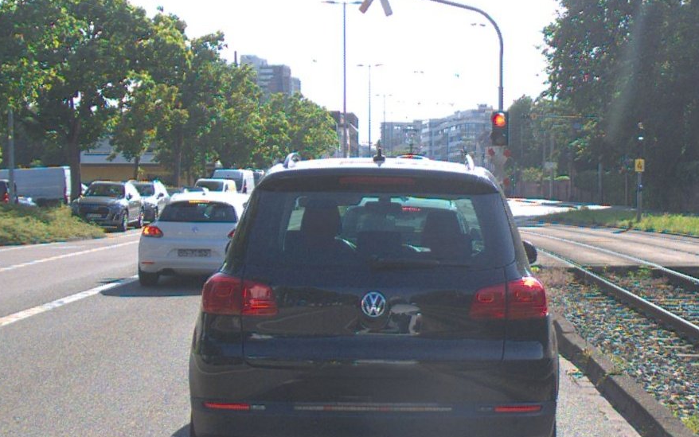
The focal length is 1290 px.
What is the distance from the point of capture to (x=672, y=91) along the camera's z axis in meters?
66.7

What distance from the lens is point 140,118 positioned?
62310mm

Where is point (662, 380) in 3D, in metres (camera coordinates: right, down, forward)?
(2.56, 1.26, 10.36)

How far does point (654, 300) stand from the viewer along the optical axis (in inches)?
705

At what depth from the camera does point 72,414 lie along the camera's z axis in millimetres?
8728

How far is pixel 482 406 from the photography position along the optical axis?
5718 mm

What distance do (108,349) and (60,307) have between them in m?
4.09

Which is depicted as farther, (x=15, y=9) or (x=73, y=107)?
(x=73, y=107)

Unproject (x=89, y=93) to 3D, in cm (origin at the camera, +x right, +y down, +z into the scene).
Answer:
(-969, -449, 4899)

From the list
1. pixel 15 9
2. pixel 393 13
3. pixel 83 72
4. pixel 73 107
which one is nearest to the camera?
pixel 393 13

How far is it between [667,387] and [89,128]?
44378mm

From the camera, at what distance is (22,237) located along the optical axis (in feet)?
122

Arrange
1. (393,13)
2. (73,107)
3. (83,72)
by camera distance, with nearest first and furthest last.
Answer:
(393,13)
(83,72)
(73,107)

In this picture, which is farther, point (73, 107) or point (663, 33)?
point (663, 33)

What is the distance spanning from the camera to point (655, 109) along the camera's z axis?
219ft

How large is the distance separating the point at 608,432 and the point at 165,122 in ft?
180

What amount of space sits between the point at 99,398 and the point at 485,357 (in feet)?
14.4

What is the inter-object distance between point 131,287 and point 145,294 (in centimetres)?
99

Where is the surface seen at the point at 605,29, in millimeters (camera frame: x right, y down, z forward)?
(14741, -10364, 72935)

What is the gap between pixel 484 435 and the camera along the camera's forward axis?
5753mm

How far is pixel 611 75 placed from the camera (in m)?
70.6

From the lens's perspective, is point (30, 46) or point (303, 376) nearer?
point (303, 376)

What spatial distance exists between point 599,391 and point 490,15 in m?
19.7
